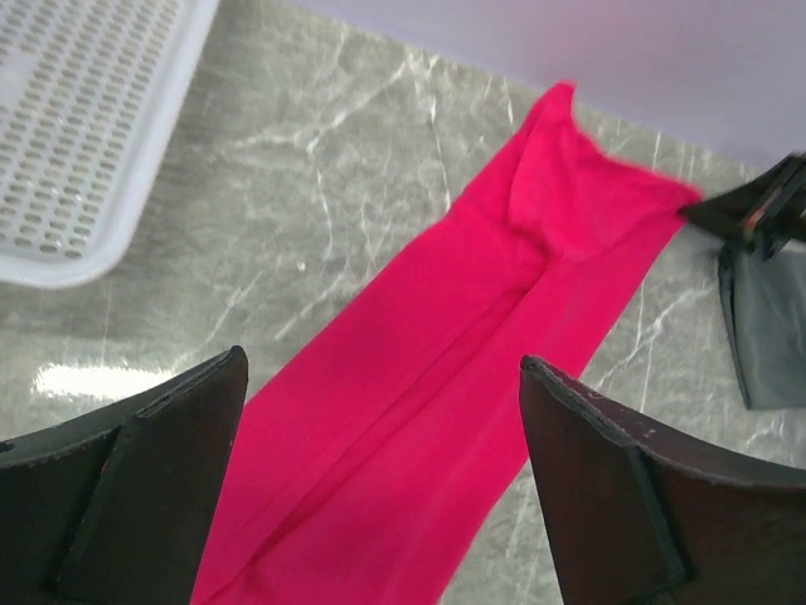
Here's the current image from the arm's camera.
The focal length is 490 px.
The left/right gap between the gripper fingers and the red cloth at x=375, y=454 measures 0.6 inches left.
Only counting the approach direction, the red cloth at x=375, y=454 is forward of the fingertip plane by 3.1 inches.
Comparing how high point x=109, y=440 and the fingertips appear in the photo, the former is lower.
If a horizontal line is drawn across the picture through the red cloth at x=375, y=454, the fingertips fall above it.
